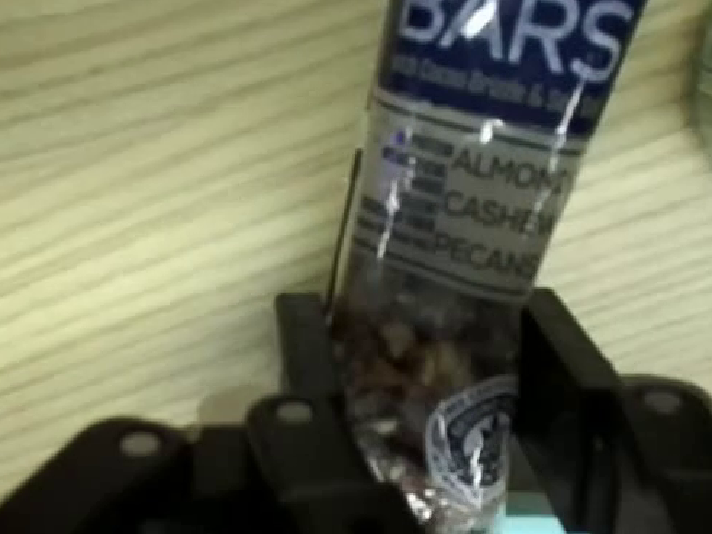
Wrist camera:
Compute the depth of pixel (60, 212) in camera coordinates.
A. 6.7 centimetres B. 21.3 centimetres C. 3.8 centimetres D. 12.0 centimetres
B
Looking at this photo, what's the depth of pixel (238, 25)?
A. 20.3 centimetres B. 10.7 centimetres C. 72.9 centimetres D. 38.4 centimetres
A
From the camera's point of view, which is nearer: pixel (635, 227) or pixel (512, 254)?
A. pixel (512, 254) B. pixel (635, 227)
A
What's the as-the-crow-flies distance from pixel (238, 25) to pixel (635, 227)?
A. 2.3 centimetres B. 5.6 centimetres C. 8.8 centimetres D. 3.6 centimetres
C
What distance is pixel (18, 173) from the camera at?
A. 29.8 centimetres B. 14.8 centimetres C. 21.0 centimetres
C
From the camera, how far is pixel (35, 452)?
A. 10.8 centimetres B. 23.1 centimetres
B
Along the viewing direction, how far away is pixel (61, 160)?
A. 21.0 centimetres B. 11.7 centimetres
A
